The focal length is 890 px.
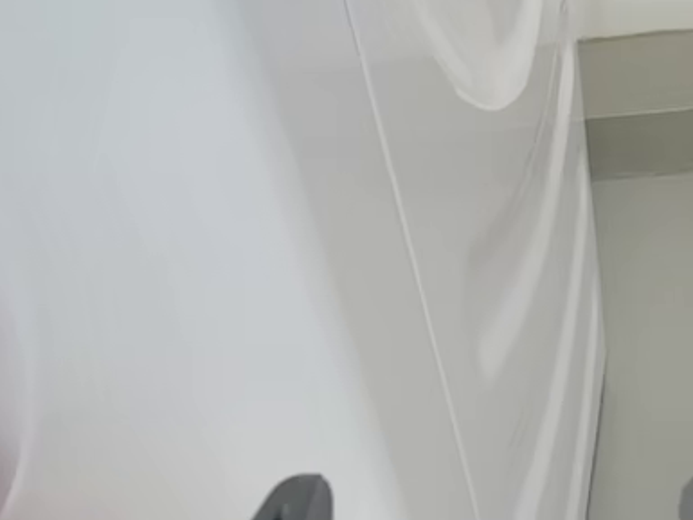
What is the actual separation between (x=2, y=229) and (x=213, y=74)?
73 millimetres

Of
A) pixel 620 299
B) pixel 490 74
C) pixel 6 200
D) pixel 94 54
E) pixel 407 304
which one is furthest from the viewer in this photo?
pixel 620 299

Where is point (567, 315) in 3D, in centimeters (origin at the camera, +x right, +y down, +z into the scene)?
(12.2, 3.0, 47.7)

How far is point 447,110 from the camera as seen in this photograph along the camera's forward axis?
27.2 centimetres

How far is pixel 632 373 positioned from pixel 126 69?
56.0cm

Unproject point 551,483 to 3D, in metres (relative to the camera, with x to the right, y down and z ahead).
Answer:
(0.100, 0.110, 0.418)

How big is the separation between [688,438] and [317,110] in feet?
1.593

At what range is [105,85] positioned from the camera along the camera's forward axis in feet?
0.583

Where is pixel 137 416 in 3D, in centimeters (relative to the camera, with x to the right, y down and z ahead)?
(-5.2, 4.0, 23.0)

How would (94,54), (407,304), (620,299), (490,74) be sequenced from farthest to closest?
(620,299) → (490,74) → (407,304) → (94,54)

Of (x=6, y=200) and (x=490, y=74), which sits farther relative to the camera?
(x=490, y=74)

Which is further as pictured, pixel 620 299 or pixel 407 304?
pixel 620 299

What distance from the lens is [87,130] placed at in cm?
18.5

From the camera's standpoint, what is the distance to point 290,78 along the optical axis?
7.05 inches

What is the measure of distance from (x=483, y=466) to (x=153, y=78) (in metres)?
0.183

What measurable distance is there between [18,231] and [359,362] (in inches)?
3.16

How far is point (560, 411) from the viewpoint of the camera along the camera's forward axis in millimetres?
456

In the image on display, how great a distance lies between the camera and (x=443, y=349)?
25.9 centimetres

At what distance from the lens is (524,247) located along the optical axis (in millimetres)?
378

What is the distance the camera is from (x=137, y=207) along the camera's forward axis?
192mm

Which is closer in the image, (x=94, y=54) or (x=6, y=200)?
(x=94, y=54)

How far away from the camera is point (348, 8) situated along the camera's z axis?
0.204 meters
